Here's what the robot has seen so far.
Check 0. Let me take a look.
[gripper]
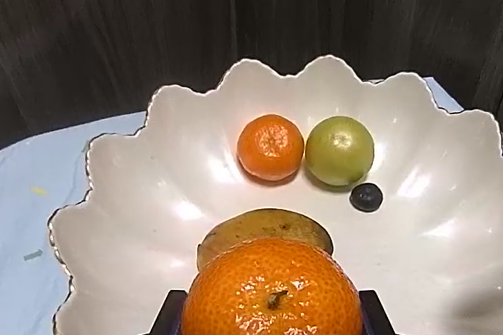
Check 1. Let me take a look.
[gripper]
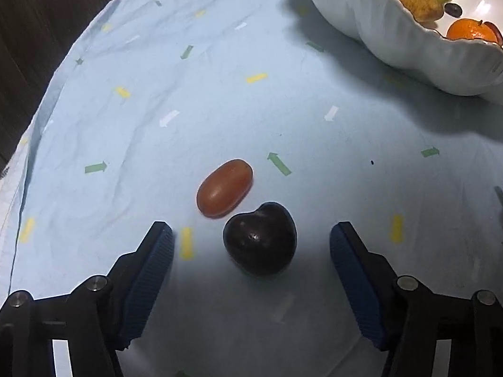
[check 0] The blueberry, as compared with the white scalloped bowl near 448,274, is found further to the left in the image.
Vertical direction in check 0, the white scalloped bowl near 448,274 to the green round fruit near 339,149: up.
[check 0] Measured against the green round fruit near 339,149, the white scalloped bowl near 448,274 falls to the right in the image.
